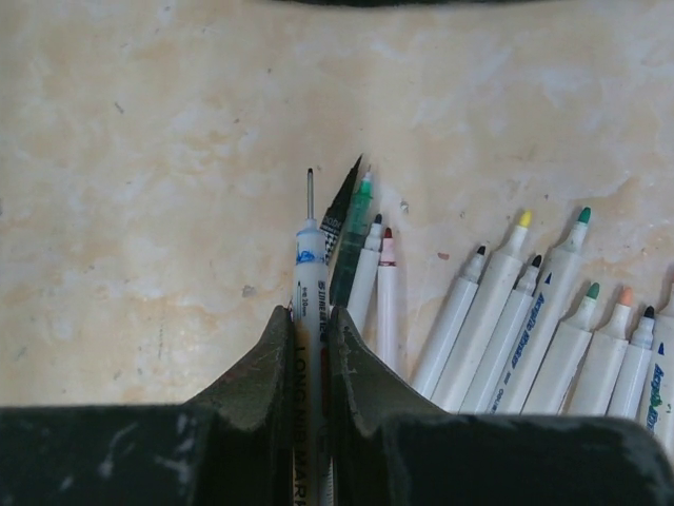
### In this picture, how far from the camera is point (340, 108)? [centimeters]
21.3 cm from the camera.

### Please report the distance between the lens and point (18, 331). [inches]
9.7 in or so.

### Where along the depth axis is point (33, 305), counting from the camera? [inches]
Somewhere near 9.6 in.

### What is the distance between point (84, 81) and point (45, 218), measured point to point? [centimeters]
7.6 cm or so.

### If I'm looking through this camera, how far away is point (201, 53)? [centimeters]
It's roughly 22.6 cm from the lens.

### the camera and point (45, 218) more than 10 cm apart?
yes

